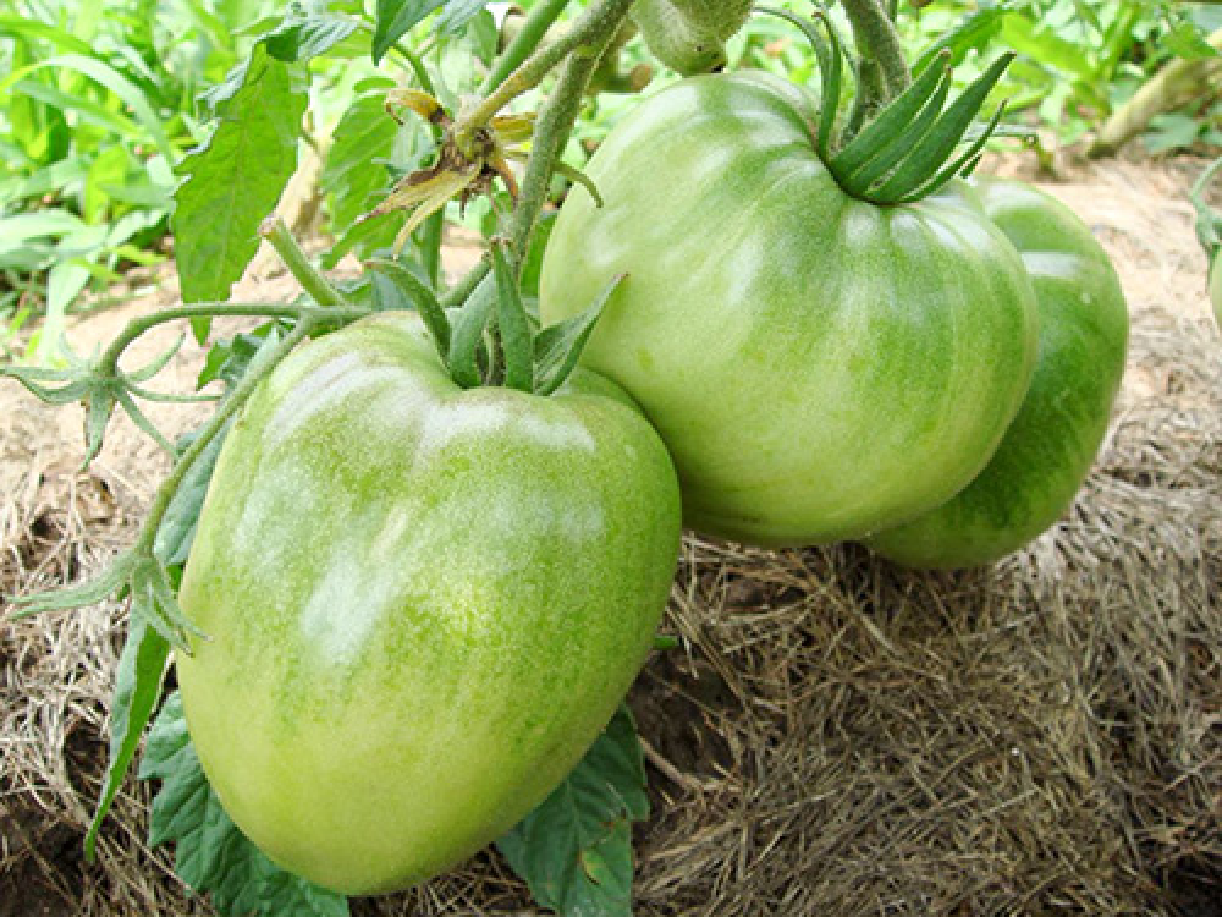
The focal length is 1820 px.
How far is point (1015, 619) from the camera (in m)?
0.525
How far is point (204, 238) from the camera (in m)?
0.414
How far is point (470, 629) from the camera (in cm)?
30.4
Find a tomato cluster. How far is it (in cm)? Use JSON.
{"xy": [575, 487], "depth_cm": 31.5}
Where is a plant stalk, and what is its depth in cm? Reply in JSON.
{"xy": [223, 311], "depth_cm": 35.0}
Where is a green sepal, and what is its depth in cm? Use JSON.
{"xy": [512, 324], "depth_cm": 32.7}
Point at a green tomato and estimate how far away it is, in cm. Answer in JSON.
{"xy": [414, 602], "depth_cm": 30.4}
